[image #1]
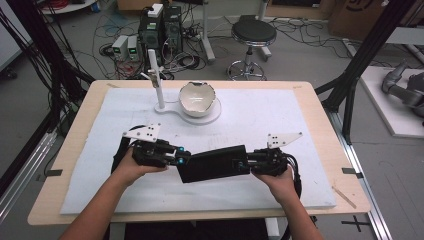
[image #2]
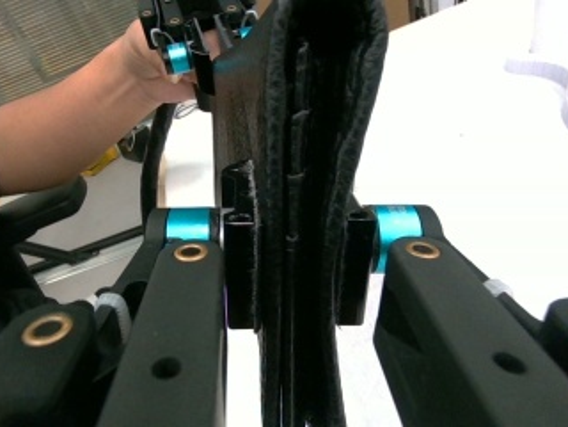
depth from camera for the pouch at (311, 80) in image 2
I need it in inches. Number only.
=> 3.0
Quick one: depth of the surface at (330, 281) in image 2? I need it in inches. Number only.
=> 3.3
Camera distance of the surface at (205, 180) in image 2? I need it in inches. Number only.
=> 15.3
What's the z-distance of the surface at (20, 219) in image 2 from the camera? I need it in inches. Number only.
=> 17.1
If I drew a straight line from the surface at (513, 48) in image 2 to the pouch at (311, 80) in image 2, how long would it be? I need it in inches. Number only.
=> 17.6
